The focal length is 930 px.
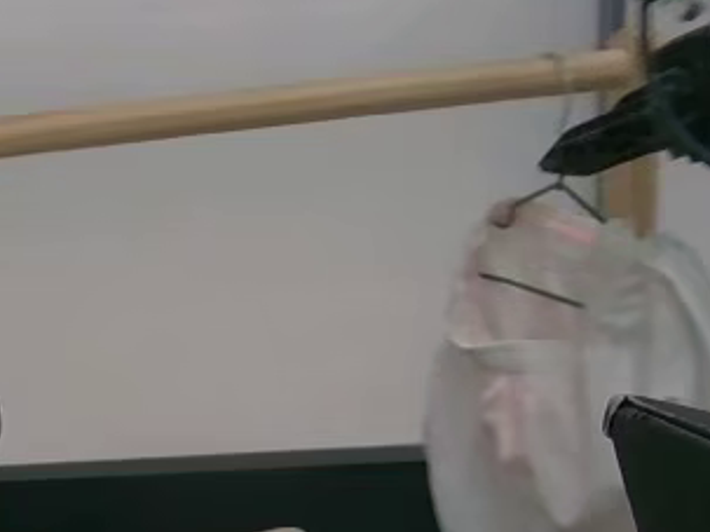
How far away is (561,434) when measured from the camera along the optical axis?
2.346 ft

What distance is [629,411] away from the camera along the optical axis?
0.111m

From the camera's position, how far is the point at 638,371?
707mm

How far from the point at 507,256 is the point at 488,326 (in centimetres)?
5.6

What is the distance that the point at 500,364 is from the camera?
727 mm

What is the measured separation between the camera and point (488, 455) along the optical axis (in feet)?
2.487

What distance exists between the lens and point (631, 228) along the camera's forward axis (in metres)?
0.716

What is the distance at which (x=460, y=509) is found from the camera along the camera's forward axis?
0.780m

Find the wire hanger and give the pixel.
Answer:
(549, 212)

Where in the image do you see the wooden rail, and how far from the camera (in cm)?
[120, 118], 64.2 cm

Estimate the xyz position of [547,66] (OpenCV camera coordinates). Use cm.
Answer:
(13.0, -13.7, 69.5)

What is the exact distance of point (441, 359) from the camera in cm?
76.1

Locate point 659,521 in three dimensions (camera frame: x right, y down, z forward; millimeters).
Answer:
(32, 27, 102)

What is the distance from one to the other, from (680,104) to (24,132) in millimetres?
406
